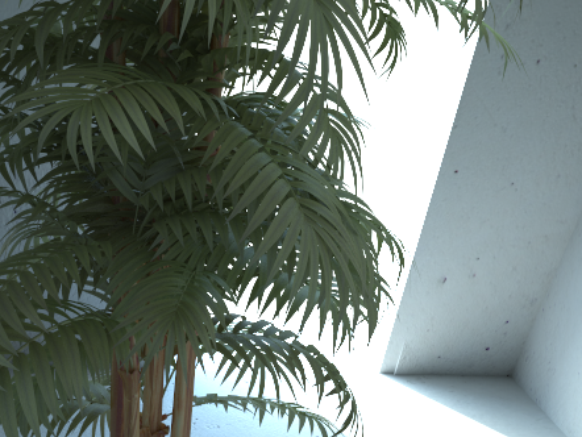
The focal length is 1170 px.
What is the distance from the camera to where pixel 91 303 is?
135 inches

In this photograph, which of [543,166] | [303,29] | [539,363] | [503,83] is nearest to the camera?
[303,29]

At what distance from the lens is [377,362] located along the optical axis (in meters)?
3.80

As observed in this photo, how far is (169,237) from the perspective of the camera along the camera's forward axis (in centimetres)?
152

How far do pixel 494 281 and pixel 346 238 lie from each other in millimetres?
2219

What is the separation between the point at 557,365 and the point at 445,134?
2.70 feet

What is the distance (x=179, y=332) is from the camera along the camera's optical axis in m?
1.34

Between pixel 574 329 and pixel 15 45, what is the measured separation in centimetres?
219

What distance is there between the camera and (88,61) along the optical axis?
1.57 metres

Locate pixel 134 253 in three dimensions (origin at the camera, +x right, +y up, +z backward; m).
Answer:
(-0.20, -0.05, -1.55)

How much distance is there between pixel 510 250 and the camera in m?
3.35

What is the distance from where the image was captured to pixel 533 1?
2695 millimetres

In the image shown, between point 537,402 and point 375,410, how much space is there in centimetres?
52

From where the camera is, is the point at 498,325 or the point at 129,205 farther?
the point at 498,325

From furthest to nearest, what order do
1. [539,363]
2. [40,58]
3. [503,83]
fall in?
[539,363], [503,83], [40,58]

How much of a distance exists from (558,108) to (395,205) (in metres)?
0.80

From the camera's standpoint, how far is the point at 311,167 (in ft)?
4.63

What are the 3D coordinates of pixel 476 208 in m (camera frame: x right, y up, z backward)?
(0.51, 0.03, -3.21)

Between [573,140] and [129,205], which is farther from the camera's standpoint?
[573,140]

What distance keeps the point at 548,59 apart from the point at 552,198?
0.50m

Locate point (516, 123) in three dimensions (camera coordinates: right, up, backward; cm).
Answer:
(58, 25, -298)

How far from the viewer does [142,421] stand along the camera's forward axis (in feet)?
5.73

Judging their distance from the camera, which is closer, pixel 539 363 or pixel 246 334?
pixel 246 334
